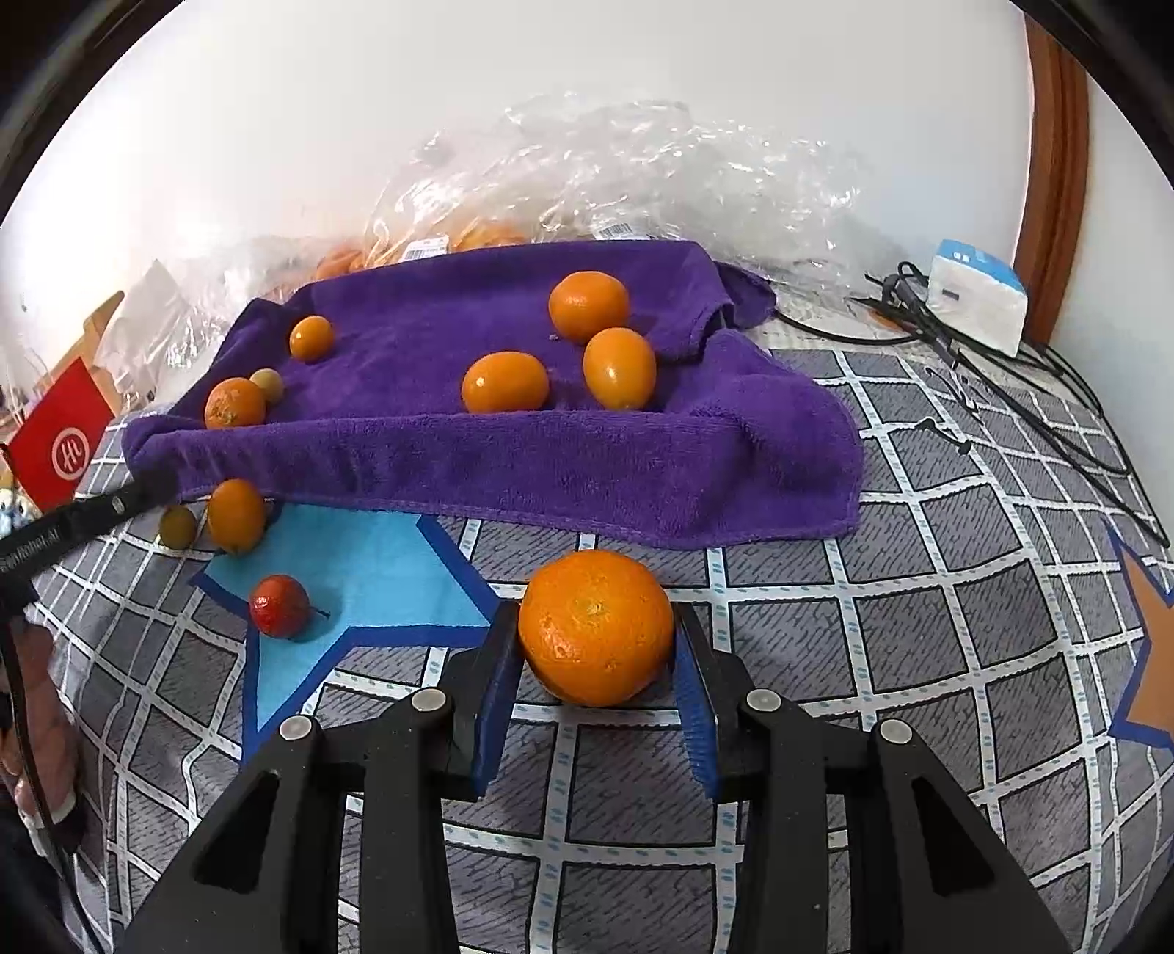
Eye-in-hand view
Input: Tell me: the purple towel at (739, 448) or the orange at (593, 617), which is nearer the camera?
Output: Of the purple towel at (739, 448) and the orange at (593, 617), the lower depth value goes to the orange.
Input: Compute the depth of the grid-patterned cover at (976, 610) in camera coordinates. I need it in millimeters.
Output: The range from the camera to the grid-patterned cover at (976, 610) is 110 millimeters.
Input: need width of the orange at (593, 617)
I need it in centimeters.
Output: In reality, the orange at (593, 617) is 3.6 centimeters wide.
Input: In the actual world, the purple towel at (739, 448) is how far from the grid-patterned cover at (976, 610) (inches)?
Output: The real-world distance between the purple towel at (739, 448) and the grid-patterned cover at (976, 610) is approximately 4.1 inches.
